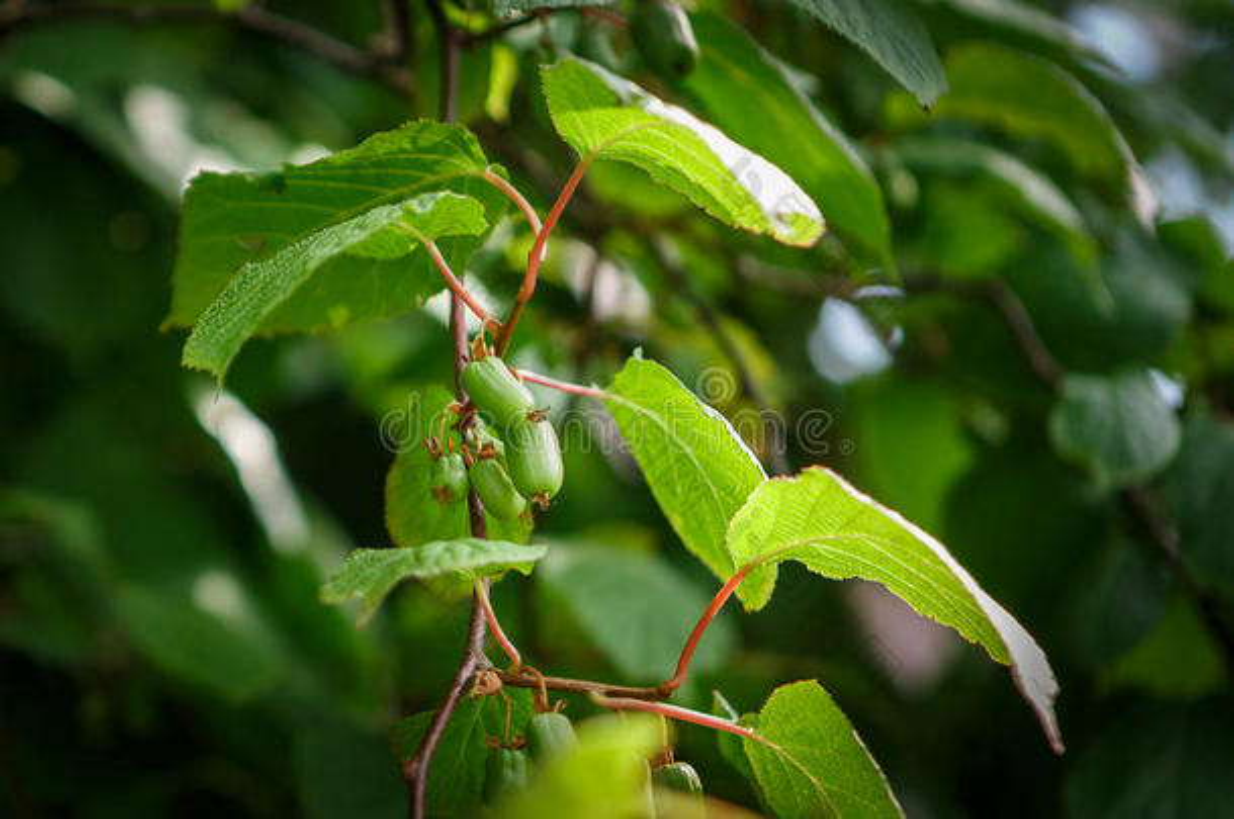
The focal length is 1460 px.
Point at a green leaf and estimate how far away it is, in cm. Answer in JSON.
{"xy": [887, 561], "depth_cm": 33.8}
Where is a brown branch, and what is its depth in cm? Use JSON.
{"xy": [579, 686], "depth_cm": 33.2}
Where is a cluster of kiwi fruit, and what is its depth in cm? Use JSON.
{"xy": [500, 447], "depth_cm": 35.2}
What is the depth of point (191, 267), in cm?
40.6
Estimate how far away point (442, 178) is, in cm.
36.7
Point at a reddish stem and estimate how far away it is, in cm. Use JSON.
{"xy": [541, 253], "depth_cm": 34.1}
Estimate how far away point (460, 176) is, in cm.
36.8
